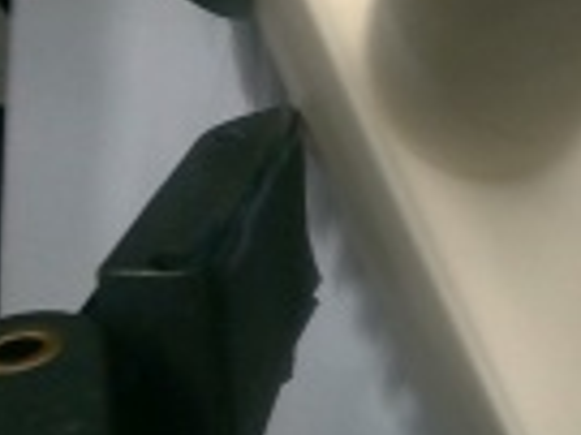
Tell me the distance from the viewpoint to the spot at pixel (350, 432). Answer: 7.7 inches
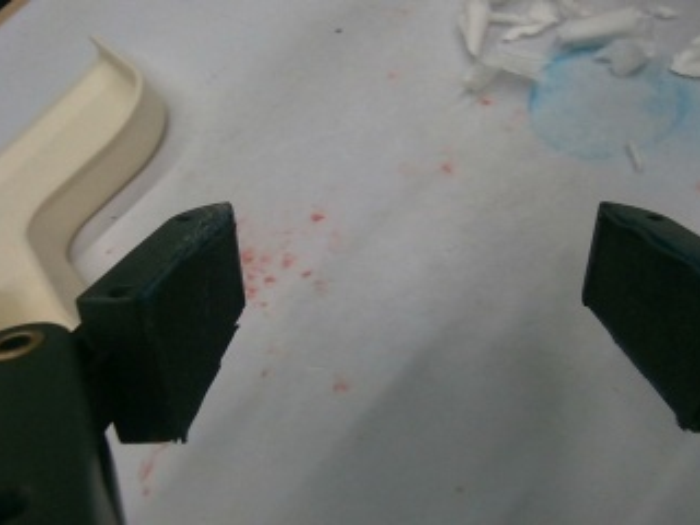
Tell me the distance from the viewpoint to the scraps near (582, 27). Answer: 6.1 inches
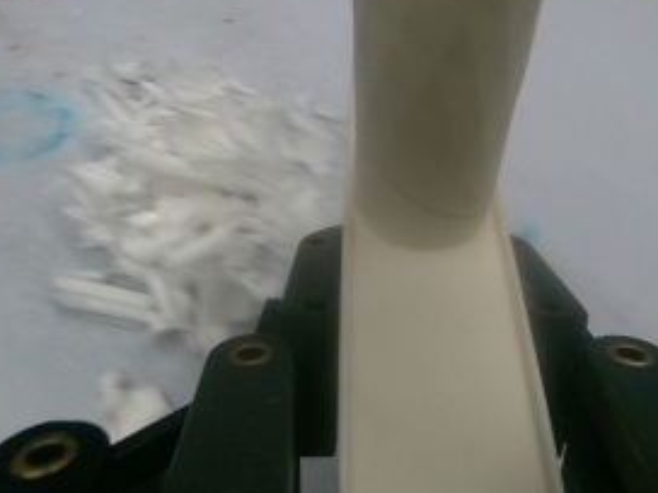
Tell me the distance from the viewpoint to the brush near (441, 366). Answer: 3.0 inches
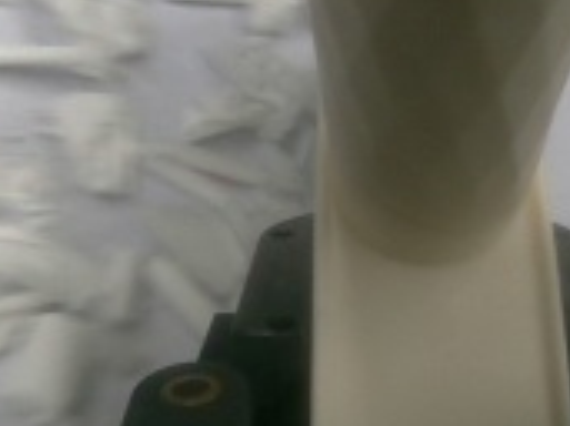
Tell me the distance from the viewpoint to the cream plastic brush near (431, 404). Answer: 3.0 inches
